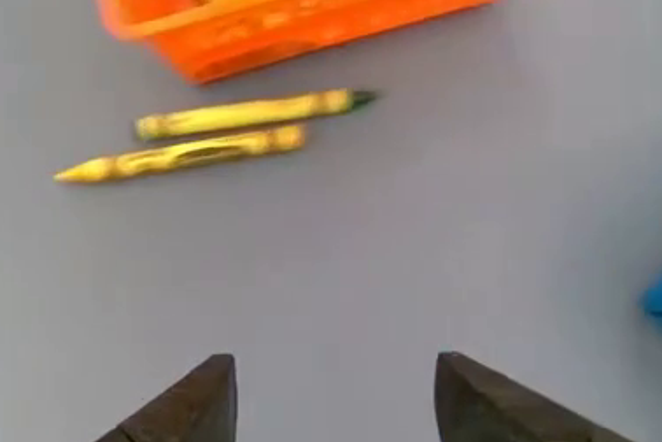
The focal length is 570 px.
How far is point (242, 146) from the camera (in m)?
0.213
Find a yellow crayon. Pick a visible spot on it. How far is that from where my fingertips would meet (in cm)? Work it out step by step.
Where the fingertips would meet: pixel (338, 390), depth: about 10.9 cm
Yellow crayon: pixel (281, 139), depth: about 21.2 cm
Ahead = object depth - fingertip depth = 21.2 - 10.9 = 10.3 cm
Right of the fingertips: about -1.1 cm
Down from the fingertips: about -7.6 cm
Total distance = sqrt(ahead^2 + right^2 + down^2) = sqrt(10.3^2 + (-1.1)^2 + (-7.6)^2) = 12.8 cm
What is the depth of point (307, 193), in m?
0.216
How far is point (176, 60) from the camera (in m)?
0.194
